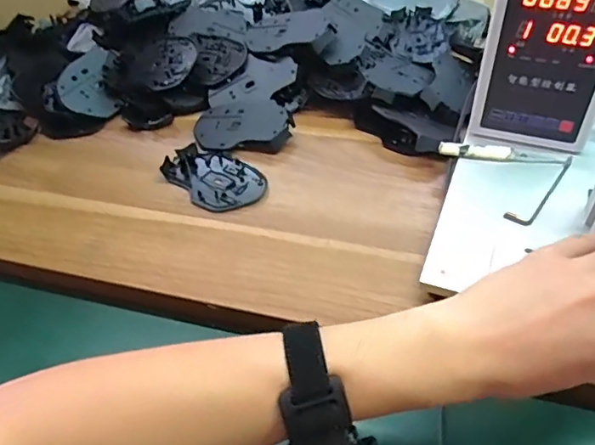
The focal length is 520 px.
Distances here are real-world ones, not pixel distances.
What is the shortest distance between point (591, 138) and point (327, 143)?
0.266 metres

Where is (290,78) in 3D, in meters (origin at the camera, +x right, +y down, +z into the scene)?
(-0.009, -0.172, 0.621)

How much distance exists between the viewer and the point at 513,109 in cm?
50.2

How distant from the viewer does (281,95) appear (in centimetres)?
62.3

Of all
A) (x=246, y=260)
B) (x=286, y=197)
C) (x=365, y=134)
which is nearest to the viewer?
(x=246, y=260)

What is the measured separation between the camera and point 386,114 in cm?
56.8

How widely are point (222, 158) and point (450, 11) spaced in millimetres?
404

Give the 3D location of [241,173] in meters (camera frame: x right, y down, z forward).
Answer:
(-0.059, -0.052, 0.551)

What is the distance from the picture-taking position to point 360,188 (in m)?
0.532

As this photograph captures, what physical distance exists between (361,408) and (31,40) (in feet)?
2.460

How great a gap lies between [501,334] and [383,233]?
0.695 feet

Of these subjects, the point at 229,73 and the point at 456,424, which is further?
the point at 229,73

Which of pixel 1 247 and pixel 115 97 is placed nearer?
pixel 1 247

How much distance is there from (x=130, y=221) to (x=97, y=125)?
182 mm

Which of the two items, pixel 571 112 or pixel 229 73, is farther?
pixel 229 73

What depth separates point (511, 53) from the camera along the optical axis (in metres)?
0.469

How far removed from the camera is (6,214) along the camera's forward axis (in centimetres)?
53.0

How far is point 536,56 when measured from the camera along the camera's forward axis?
461mm

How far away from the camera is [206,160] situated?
0.571 m

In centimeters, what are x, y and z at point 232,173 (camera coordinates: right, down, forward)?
(-6.9, -5.2, 55.2)

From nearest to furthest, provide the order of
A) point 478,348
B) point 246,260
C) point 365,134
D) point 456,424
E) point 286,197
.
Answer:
point 478,348 < point 456,424 < point 246,260 < point 286,197 < point 365,134

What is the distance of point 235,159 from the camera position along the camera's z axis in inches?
22.44

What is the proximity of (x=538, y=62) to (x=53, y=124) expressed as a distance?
53.5cm
